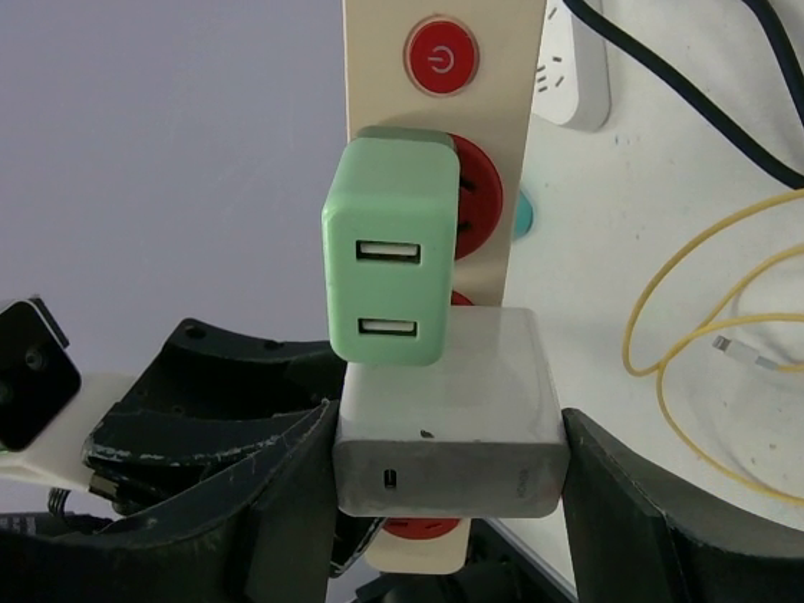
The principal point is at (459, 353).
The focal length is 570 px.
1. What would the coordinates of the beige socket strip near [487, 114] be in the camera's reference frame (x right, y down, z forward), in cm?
(0.7, -5.9, 13.9)
